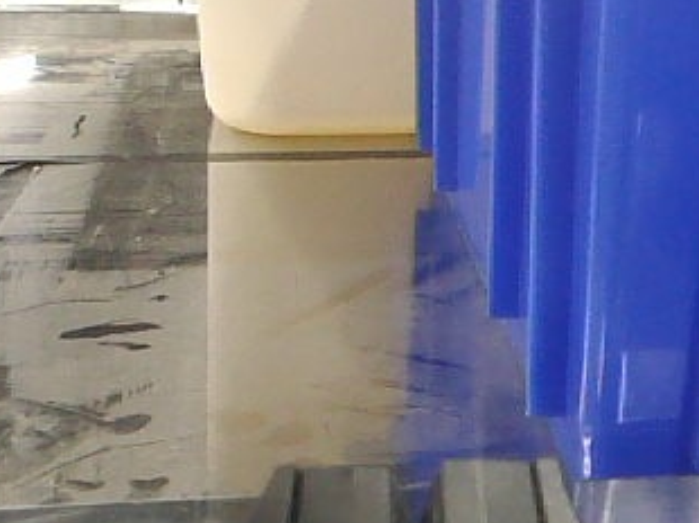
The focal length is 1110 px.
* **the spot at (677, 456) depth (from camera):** 27.0 cm
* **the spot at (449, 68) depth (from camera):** 45.7 cm
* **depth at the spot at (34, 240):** 46.6 cm
